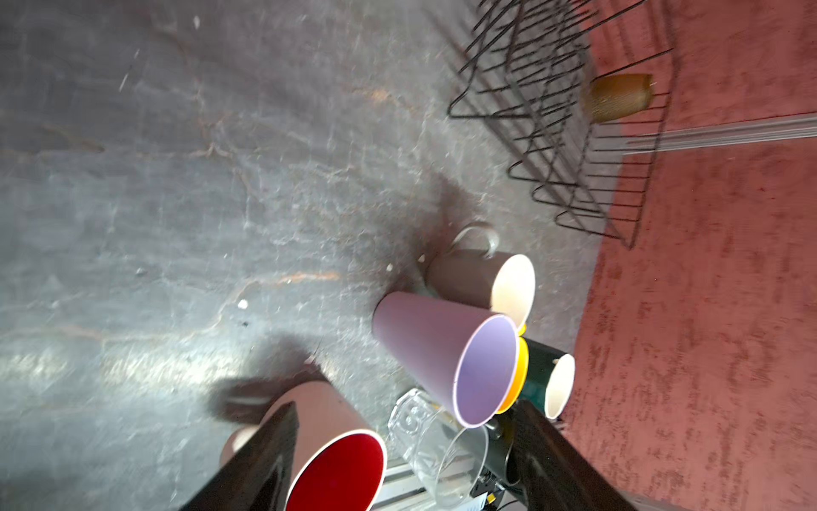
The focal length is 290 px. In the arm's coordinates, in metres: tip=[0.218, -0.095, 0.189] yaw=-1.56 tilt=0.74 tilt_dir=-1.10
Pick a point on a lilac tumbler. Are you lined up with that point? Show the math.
Lilac tumbler: at (452, 343)
Spot straight below the gripper: (259, 291)
Gap right in the picture ≈ 0.104 m
Gap up in the picture ≈ -0.031 m
Picture right, in the arm's axes = (cos(yaw), sin(yaw)) = (cos(-1.56), sin(-1.56)) = (0.011, -1.000)
Picture up, in the arm's axes = (-sin(yaw), cos(yaw)) = (1.000, 0.011)
Move = gap right × picture right + gap up × picture up = 0.104 × (0.011, -1.000) + (-0.031) × (1.000, 0.011) = (-0.030, -0.104) m
New position = tip + move = (0.218, -0.095) + (-0.030, -0.104) = (0.188, -0.199) m
Distance to move = √((-0.030)² + (-0.104)²) = 0.108 m
Lined up (within 0.02 m)? 0.108 ≥ 0.02, so no
